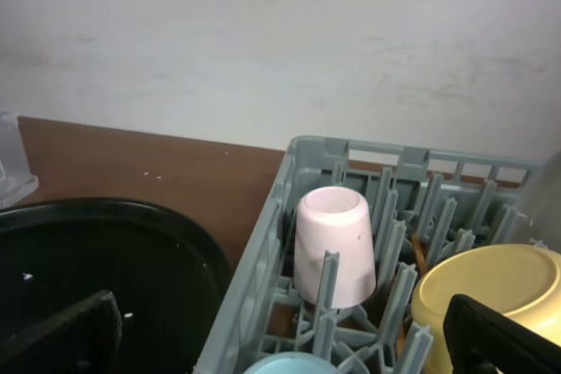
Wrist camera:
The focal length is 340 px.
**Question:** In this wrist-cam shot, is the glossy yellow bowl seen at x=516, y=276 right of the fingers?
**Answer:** yes

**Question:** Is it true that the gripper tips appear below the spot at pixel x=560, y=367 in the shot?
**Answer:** no

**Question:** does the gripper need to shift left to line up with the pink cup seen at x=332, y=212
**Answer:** no

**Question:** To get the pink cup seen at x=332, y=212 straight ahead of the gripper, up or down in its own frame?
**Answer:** down

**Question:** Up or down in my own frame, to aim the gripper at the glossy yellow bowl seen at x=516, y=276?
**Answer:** down

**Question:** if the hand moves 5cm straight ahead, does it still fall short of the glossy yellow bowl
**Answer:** yes

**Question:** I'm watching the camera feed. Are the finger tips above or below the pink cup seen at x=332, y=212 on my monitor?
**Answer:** below

